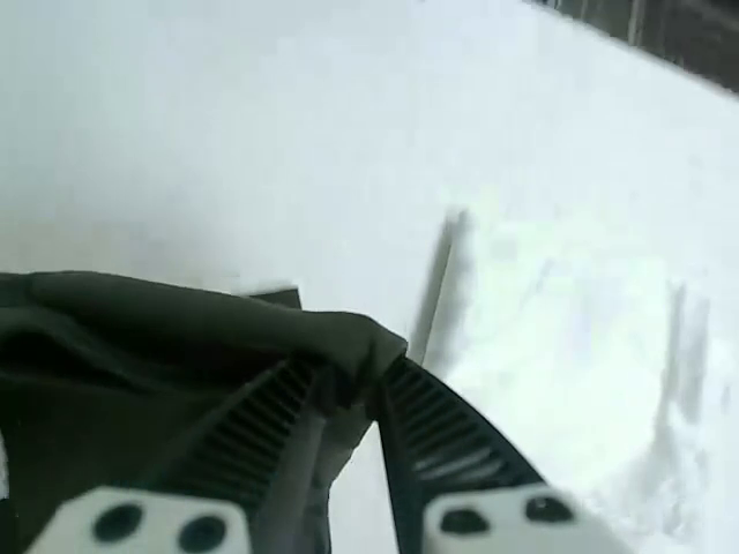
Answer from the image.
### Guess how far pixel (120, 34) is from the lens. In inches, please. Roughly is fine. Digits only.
11

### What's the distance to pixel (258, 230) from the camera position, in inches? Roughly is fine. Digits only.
11

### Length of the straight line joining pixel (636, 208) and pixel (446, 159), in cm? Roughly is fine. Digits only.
12

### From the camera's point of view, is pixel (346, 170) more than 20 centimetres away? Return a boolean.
true

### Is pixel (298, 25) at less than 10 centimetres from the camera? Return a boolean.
false

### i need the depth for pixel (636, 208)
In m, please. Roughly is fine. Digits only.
0.32

